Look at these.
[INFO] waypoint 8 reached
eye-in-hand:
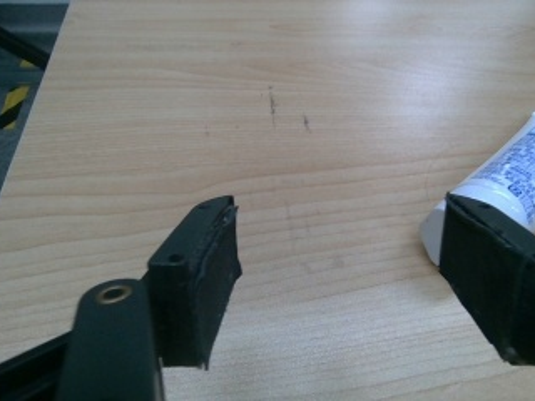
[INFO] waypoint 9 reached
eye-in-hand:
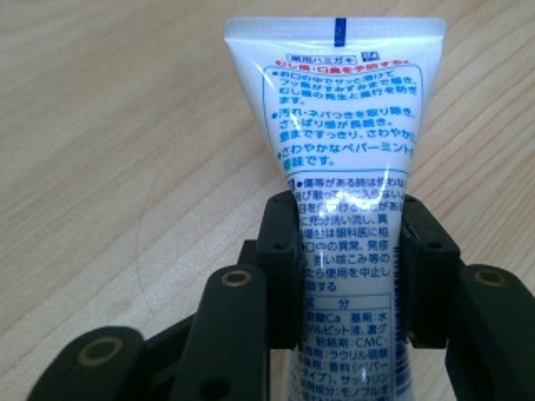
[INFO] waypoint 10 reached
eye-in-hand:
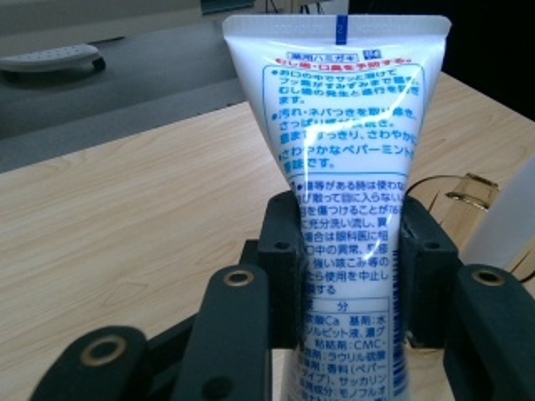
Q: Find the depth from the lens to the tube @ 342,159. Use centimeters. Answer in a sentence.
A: From where the picture was taken, the tube @ 342,159 is about 8.8 cm away.
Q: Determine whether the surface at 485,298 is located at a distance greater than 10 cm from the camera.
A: no
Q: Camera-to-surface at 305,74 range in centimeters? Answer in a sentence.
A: The distance from the camera to the surface at 305,74 is 9.2 cm.
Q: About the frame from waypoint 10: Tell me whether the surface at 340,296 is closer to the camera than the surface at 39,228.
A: yes
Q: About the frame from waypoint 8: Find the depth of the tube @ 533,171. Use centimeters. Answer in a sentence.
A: The tube @ 533,171 has a depth from the camera of 17.1 cm.
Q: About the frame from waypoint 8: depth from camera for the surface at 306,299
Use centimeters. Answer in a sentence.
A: The z-distance from the camera to the surface at 306,299 is 16.8 cm.
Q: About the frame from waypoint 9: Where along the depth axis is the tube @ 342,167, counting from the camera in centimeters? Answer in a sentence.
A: The image puts the tube @ 342,167 at a depth of 8.1 cm.
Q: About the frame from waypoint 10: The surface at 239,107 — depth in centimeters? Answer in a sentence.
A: Seen from the camera, the surface at 239,107 lies at a depth of 44.6 cm.
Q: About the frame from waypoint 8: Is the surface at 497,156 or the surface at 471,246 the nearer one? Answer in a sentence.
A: Looking at the surface at 497,156 and the surface at 471,246, what sits nearer the lens is the surface at 471,246.
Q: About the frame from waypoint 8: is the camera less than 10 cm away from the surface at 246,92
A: no
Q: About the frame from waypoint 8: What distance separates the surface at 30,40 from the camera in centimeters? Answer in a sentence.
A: The camera sees the surface at 30,40 at a depth of 127.2 cm.
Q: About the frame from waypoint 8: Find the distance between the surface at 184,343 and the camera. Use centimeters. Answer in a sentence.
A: Judging by eye, the surface at 184,343 is 7.3 cm from the camera.
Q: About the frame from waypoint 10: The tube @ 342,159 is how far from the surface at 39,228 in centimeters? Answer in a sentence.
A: The 3D distance between the surface at 39,228 and the tube @ 342,159 comes to 31.0 cm.
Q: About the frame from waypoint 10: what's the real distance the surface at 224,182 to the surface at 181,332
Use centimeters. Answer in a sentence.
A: The direct distance between the surface at 224,182 and the surface at 181,332 works out to 28.7 cm.
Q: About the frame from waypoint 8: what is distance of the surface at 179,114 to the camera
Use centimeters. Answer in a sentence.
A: Relative to the camera, the surface at 179,114 sits at a depth of 24.2 cm.
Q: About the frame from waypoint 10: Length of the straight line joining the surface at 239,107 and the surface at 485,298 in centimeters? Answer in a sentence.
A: distance from the surface at 239,107 to the surface at 485,298 is roughly 41.3 cm
